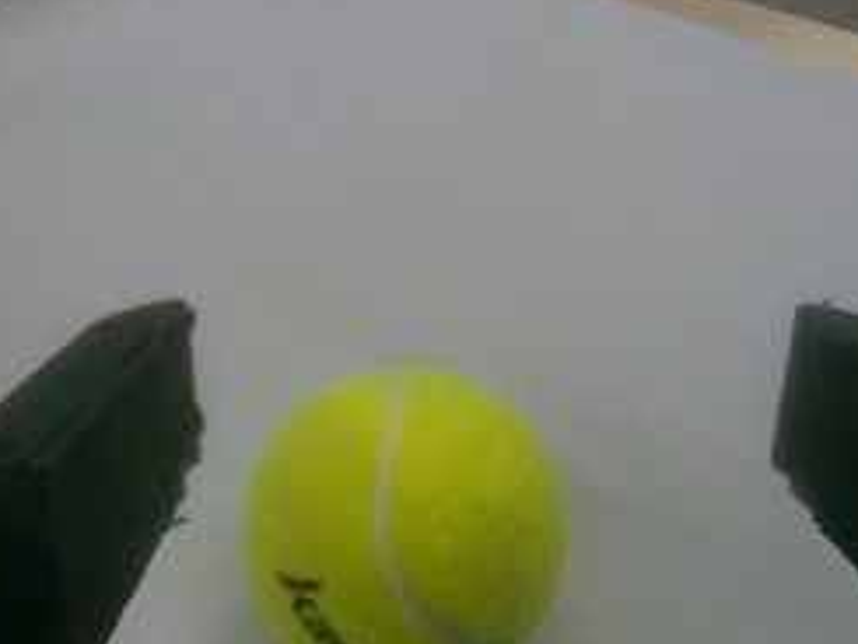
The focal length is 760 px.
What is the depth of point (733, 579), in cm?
19.6
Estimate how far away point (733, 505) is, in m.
0.211
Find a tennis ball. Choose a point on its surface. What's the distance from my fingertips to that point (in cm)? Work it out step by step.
Where the fingertips would meet: pixel (475, 334), depth ~ 11.2 cm
Tennis ball: pixel (404, 505), depth ~ 13.6 cm
Ahead = object depth - fingertip depth = 13.6 - 11.2 = 2.4 cm
Right of the fingertips ~ -1.1 cm
Down from the fingertips ~ 3.2 cm
Distance = sqrt(ahead**2 + right**2 + down**2) = sqrt(2.4**2 + (-1.1)**2 + 3.2**2) = 4.1 cm
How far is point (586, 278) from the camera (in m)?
0.273
